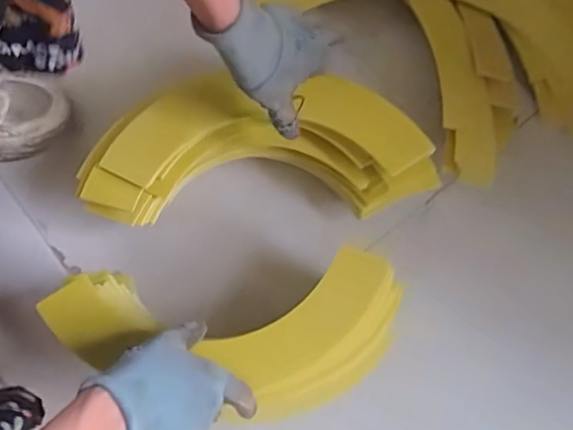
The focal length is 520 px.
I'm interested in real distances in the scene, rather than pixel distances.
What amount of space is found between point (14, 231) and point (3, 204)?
40 millimetres

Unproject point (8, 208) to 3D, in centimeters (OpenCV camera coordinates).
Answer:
(-34.5, -0.8, 63.8)

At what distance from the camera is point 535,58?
651mm

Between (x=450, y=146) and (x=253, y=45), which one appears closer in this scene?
(x=253, y=45)

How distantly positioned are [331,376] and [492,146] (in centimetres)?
32.0

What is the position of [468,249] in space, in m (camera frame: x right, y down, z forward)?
(0.254, 0.049, 0.721)

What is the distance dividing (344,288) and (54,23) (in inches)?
13.41

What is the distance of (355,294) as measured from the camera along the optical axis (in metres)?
0.510

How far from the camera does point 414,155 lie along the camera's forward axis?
0.526 m

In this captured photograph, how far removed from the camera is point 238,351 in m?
0.501

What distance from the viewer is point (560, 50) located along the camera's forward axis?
2.136 feet

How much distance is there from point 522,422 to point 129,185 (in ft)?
1.988

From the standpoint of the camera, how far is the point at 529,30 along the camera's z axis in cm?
63.8

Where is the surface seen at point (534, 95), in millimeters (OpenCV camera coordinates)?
(321, -155, 667)

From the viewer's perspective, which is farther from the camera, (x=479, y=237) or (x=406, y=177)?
(x=479, y=237)

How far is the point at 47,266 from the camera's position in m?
0.617

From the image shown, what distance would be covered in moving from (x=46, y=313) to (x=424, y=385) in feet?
1.653

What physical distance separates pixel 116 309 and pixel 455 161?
0.407 meters

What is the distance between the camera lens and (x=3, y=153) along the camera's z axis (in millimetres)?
623

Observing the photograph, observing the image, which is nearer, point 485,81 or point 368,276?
point 368,276

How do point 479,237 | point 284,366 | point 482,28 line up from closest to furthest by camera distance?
point 284,366, point 482,28, point 479,237

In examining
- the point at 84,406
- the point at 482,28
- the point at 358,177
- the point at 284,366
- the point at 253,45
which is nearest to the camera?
the point at 84,406

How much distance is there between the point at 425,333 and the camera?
0.736 metres
